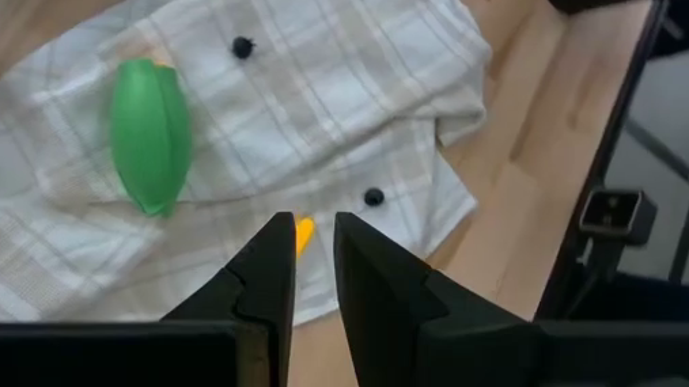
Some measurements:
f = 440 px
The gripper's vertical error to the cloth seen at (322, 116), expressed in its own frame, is 0.026m down.
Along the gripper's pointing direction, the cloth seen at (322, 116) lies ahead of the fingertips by 0.221m.
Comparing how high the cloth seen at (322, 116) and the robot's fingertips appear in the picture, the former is higher.
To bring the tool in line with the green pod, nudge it left.
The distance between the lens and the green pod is 0.242m.
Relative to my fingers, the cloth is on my right.
